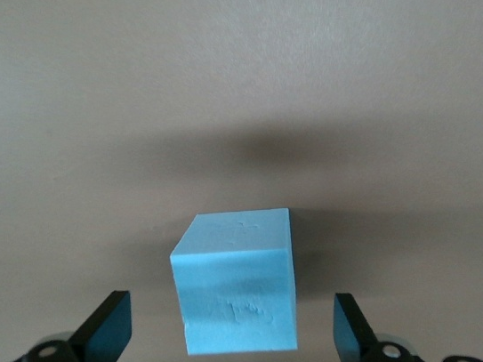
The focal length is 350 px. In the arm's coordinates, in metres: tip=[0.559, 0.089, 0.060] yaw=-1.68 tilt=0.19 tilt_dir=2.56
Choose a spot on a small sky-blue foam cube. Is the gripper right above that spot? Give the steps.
Small sky-blue foam cube: at (237, 283)
Where the gripper would land: (236, 289)
Error right in the image ≈ 0.002 m
Error up in the image ≈ 0.004 m
Image right, in the arm's axes = (cos(yaw), sin(yaw)) = (cos(-1.68), sin(-1.68)) = (-0.109, -0.994)
Image up, in the arm's axes = (-sin(yaw), cos(yaw)) = (0.994, -0.109)
Move = error right * image right + error up * image up = 0.002 * (-0.109, -0.994) + 0.004 * (0.994, -0.109) = (0.004, -0.002) m
Goal = tip + move = (0.559, 0.089) + (0.004, -0.002) = (0.563, 0.087) m
Distance to move = sqrt(0.004^2 + (-0.002)^2) = 0.004 m
Lined up (within 0.02 m)? 0.004 < 0.02, so yes
